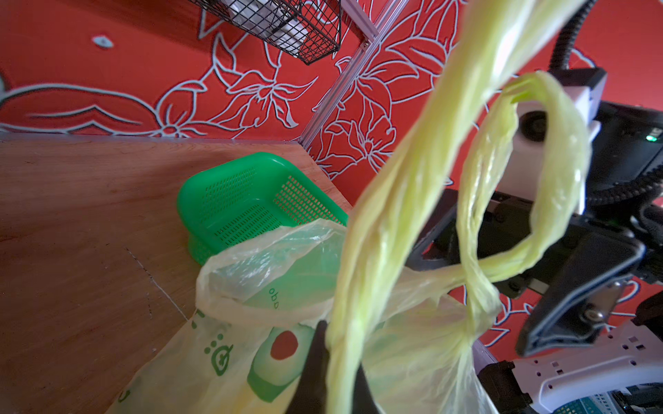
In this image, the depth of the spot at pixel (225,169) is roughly 35.5cm.
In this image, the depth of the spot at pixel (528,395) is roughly 38.5cm.
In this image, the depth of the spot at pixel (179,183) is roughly 40.6cm.
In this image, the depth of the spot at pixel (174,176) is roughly 40.8cm.
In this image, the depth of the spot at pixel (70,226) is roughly 27.3cm.
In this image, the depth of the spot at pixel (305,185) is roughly 48.5cm.
